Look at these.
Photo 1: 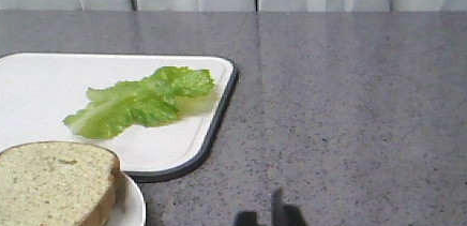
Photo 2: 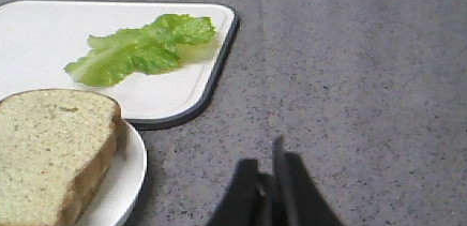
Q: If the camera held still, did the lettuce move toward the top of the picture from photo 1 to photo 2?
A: yes
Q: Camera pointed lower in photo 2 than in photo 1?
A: yes
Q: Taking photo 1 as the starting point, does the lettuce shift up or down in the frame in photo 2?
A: up
